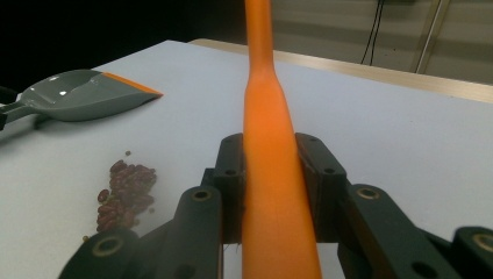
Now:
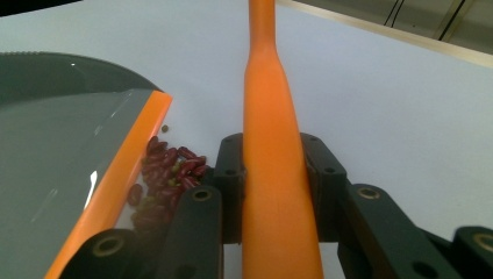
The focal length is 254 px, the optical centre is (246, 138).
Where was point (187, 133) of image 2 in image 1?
[145, 154]
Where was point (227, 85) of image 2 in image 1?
[181, 119]
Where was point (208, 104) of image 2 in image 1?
[164, 134]
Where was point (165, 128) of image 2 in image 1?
[128, 153]
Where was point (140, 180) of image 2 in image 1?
[107, 187]
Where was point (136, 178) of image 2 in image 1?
[105, 186]
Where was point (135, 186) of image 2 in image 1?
[104, 191]
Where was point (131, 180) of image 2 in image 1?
[102, 187]
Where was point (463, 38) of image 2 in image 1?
[442, 55]
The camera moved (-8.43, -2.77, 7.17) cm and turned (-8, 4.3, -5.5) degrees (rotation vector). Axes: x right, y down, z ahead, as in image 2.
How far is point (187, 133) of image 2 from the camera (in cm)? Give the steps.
Match in image 1: (145, 154)
Lens distortion: small
Corrected for the turn = (145, 154) rotated by (8, -4.3, 5.5) degrees = (122, 107)
Disparity in x = 122 - 187 = -65 px
Pixels from centre = 122 - 246 = -124 px
Depth = (focal length · move right - pixels from centre · move ahead) / disparity = (254 · (-8.43) - (-124) · 7.17) / (-65) = (-2141.22 - (-889.08)) / (-65) = -1252.14 / (-65) = 19.3 cm
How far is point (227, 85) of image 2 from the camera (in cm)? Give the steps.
Match in image 1: (181, 119)
Lens distortion: small
Corrected for the turn = (181, 119) rotated by (8, -4.3, 5.5) degrees = (163, 74)
Disparity in x = 163 - 227 = -64 px
Pixels from centre = 163 - 246 = -83 px
Depth = (focal length · move right - pixels from centre · move ahead) / disparity = (254 · (-8.43) - (-83) · 7.17) / (-64) = (-2141.22 - (-595.11)) / (-64) = -1546.11 / (-64) = 24.2 cm
